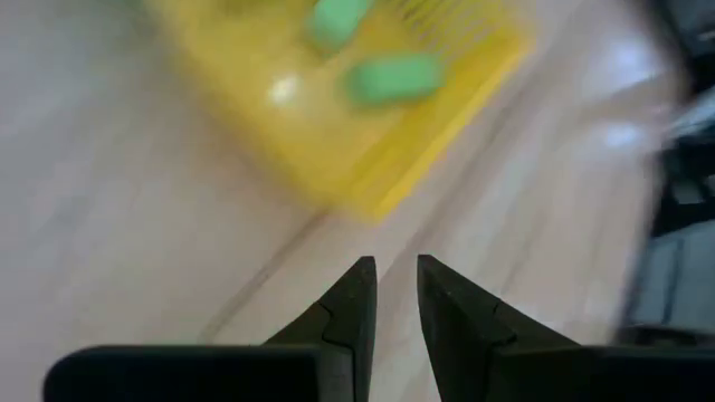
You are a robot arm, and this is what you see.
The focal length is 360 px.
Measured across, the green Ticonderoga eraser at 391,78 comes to 2 cm.
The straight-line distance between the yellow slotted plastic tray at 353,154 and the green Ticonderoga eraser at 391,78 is 5 cm.
